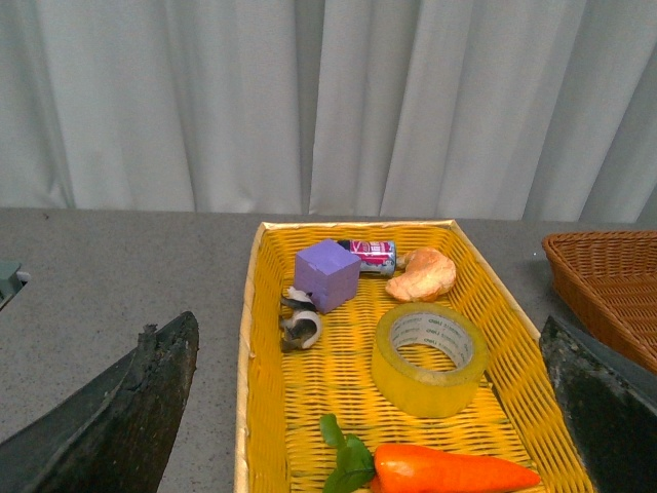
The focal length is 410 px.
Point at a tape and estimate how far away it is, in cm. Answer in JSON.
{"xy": [425, 392], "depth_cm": 36.7}
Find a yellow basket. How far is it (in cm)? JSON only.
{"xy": [511, 421], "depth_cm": 38.7}
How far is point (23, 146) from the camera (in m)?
0.639
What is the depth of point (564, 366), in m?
0.090
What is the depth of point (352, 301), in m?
0.524
